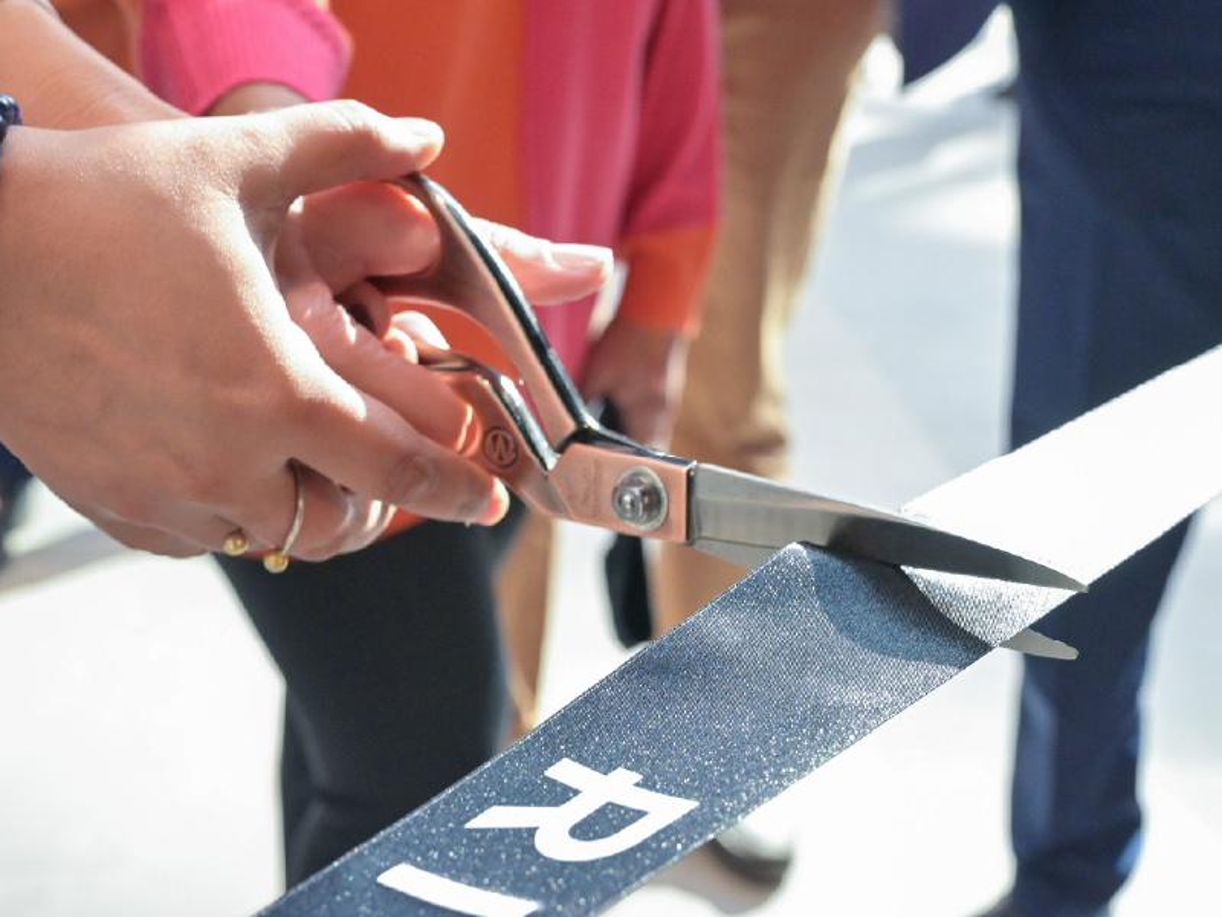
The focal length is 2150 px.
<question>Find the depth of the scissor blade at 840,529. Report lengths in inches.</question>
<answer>The scissor blade at 840,529 sits about 16.4 inches away.</answer>
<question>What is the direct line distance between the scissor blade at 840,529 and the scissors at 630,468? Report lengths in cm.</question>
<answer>It comes to 6.0 centimetres.</answer>
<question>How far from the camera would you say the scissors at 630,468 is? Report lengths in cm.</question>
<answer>Looks like 45.9 centimetres.</answer>
